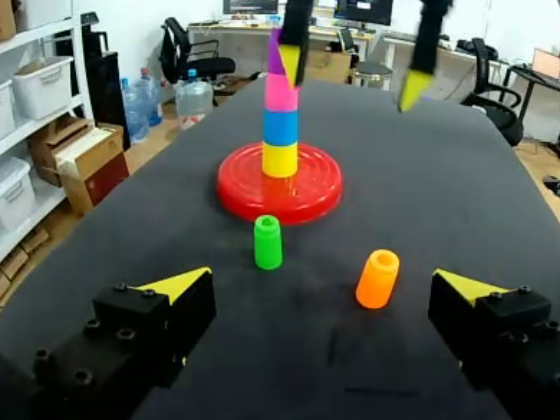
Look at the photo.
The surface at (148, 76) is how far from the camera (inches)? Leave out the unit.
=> 90.8
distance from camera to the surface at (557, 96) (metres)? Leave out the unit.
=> 2.010
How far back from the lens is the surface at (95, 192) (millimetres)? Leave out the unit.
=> 1394
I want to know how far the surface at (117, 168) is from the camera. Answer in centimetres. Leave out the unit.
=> 151.9
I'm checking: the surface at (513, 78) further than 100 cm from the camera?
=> yes
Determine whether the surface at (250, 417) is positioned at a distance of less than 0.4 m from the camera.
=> yes
